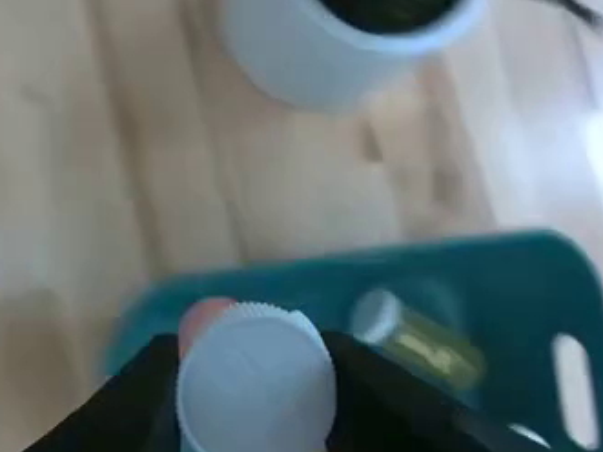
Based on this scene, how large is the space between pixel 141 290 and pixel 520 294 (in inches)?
6.71

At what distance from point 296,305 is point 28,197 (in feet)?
0.43

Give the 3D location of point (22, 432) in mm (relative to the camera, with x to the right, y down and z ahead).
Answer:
(-119, 89, 236)

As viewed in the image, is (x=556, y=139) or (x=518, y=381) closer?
(x=518, y=381)

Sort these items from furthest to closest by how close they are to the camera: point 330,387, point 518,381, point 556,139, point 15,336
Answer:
point 556,139, point 518,381, point 15,336, point 330,387

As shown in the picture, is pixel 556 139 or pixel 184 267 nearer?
pixel 184 267

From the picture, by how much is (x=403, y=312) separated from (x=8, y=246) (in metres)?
0.18

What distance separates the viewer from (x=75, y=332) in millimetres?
249

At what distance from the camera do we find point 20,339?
9.45 inches

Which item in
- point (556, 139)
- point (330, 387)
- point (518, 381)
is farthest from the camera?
point (556, 139)

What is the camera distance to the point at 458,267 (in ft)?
0.96

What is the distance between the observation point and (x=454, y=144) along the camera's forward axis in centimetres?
33.6

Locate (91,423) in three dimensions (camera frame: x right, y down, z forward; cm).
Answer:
(-2.5, 2.4, 6.8)

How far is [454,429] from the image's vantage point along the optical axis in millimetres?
71

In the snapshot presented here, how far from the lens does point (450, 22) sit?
0.25 m

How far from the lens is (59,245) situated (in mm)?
251

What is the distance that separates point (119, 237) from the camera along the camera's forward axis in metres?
0.26

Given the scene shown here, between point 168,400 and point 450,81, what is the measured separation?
29.4 centimetres

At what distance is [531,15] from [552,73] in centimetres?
3.5

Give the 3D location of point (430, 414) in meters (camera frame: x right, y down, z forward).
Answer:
(0.015, 0.023, 0.075)

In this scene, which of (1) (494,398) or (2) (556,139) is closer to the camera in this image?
(1) (494,398)

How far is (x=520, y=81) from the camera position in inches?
14.05

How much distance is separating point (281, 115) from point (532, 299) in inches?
5.60
